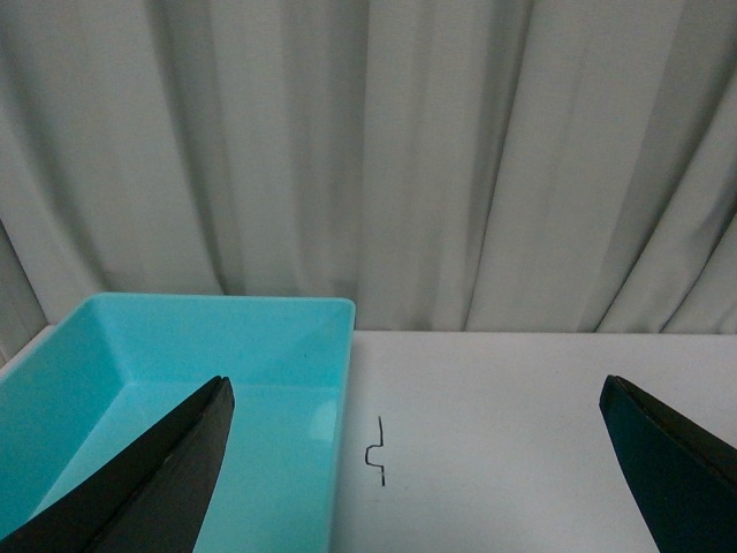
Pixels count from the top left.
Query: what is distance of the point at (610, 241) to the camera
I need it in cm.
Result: 46.8 cm
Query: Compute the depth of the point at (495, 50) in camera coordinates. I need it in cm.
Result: 38.0 cm
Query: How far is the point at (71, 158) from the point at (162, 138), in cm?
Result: 10.5 cm
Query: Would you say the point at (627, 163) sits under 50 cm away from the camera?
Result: yes
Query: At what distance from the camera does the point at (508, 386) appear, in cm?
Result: 46.6 cm
